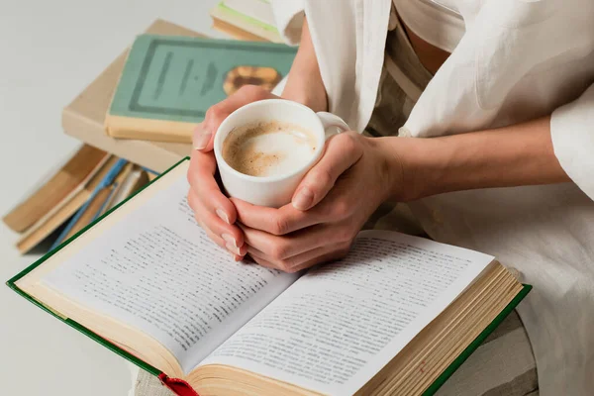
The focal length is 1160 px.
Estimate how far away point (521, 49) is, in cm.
73.9
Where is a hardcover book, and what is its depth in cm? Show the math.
Location: (186, 82)
Opposite edges: (107, 114), (295, 49)
Span in the image = √((295 - 107)² + (114 - 49)²) = 199 px
Real span ≈ 18.5 cm
Depth = focal length × real span / span in the image = 1160 × 18.5 / 199 = 107.8 cm
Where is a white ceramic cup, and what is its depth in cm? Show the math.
Location: (276, 183)
Opposite edges: (229, 194), (312, 110)
Span in the image = √((312 - 229)² + (194 - 110)²) = 118 px
Real span ≈ 7.5 cm
Depth = focal length × real span / span in the image = 1160 × 7.5 / 118 = 73.7 cm
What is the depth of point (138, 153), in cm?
104.8
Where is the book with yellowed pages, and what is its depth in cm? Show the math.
Location: (63, 210)
Opposite edges: (19, 250), (117, 158)
Span in the image = √((117 - 19)² + (250 - 158)²) = 134 px
Real span ≈ 13.4 cm
Depth = focal length × real span / span in the image = 1160 × 13.4 / 134 = 116.0 cm
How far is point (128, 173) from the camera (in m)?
1.18
